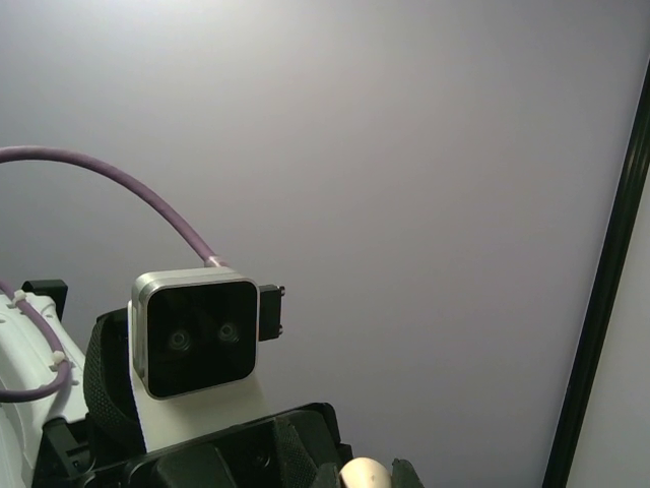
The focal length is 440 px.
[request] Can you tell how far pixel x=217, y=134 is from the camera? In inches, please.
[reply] 23.6 in
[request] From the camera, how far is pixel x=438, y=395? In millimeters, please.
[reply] 734 mm
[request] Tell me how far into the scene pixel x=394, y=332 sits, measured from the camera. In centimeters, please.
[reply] 69.9 cm
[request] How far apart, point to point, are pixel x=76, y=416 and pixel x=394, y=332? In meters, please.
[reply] 0.488 m
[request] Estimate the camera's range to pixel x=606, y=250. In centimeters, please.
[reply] 76.6 cm
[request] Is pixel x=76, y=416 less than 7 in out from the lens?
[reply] No
